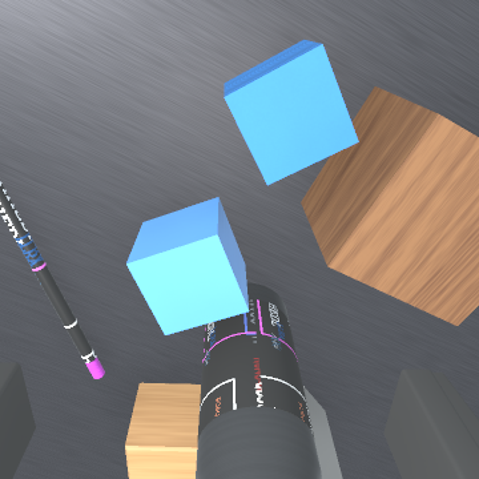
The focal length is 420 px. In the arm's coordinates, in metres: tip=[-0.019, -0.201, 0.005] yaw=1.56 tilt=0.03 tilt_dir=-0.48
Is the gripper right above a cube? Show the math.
Cube: pixel (189, 268)
Spot straight below the gripper: (216, 262)
Gap right in the picture ≈ -0.011 m
Gap up in the picture ≈ -0.003 m
Picture right, in the arm's axes = (cos(yaw), sin(yaw)) = (cos(1.56), sin(1.56)) = (0.011, 1.000)
Picture up, in the arm's axes = (-sin(yaw), cos(yaw)) = (-1.000, 0.011)
Move = gap right × picture right + gap up × picture up = -0.011 × (0.011, 1.000) + (-0.003) × (-1.000, 0.011) = (0.003, -0.011) m
New position = tip + move = (-0.019, -0.201) + (0.003, -0.011) = (-0.016, -0.212) m
Length of the move = √(0.003² + (-0.011)²) = 0.011 m
Lined up (within 0.02 m)? 0.011 < 0.02, so yes
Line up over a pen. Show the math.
Pen: pixel (40, 269)
Spot straight below the gripper: (216, 262)
Gap right in the picture ≈ -0.092 m
Gap up in the picture ≈ -0.028 m
Picture right, in the arm's axes = (cos(yaw), sin(yaw)) = (cos(1.56), sin(1.56)) = (0.011, 1.000)
Picture up, in the arm's axes = (-sin(yaw), cos(yaw)) = (-1.000, 0.011)
Move = gap right × picture right + gap up × picture up = -0.092 × (0.011, 1.000) + (-0.028) × (-1.000, 0.011) = (0.027, -0.092) m
New position = tip + move = (-0.019, -0.201) + (0.027, -0.092) = (0.008, -0.293) m
Length of the move = √(0.027² + (-0.092)²) = 0.096 m
Lined up before moving (within 0.02 m)? 0.096 ≥ 0.02, so no
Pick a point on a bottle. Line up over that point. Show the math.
Bottle: pixel (254, 398)
Spot straight below the gripper: (216, 262)
Gap right in the picture ≈ 0.016 m
Gap up in the picture ≈ -0.037 m
Picture right, in the arm's axes = (cos(yaw), sin(yaw)) = (cos(1.56), sin(1.56)) = (0.011, 1.000)
Picture up, in the arm's axes = (-sin(yaw), cos(yaw)) = (-1.000, 0.011)
Move = gap right × picture right + gap up × picture up = 0.016 × (0.011, 1.000) + (-0.037) × (-1.000, 0.011) = (0.037, 0.016) m
New position = tip + move = (-0.019, -0.201) + (0.037, 0.016) = (0.018, -0.185) m
Length of the move = √(0.037² + 0.016²) = 0.040 m
Lined up before moving (within 0.02 m)? 0.040 ≥ 0.02, so no
